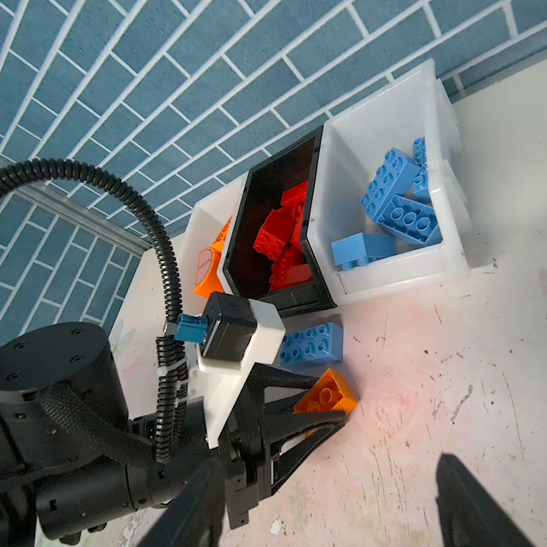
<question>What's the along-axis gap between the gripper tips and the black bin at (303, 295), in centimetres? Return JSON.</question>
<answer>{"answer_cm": 23.5}</answer>
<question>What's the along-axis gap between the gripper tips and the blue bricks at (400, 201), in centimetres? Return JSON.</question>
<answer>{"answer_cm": 27.2}</answer>
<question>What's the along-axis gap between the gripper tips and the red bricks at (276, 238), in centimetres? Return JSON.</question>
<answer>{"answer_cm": 30.2}</answer>
